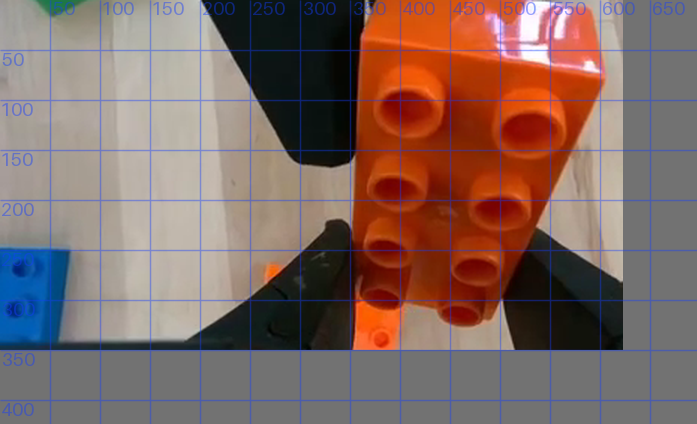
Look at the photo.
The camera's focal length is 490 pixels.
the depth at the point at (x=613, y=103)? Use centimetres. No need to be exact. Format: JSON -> {"value_cm": 26}
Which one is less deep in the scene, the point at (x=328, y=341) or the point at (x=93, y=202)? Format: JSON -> {"value": "point at (x=328, y=341)"}
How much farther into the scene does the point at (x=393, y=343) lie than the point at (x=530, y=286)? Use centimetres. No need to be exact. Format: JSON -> {"value_cm": 13}
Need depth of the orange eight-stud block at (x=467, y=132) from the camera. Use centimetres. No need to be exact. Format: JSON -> {"value_cm": 6}
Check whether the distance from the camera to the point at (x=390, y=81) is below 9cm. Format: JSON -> {"value": true}
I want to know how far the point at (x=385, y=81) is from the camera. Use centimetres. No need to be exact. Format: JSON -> {"value_cm": 6}
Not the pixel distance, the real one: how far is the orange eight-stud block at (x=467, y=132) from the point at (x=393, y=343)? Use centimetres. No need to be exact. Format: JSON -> {"value_cm": 17}
